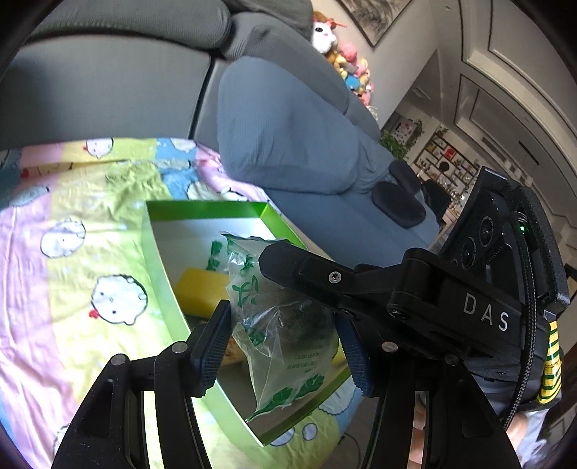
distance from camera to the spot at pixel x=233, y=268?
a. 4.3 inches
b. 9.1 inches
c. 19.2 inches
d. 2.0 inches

a.

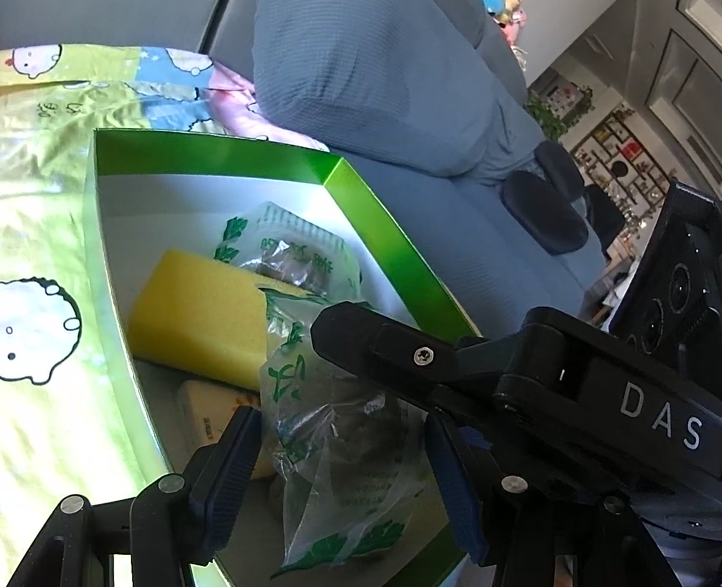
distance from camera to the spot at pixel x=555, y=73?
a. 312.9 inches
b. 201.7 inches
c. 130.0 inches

c.

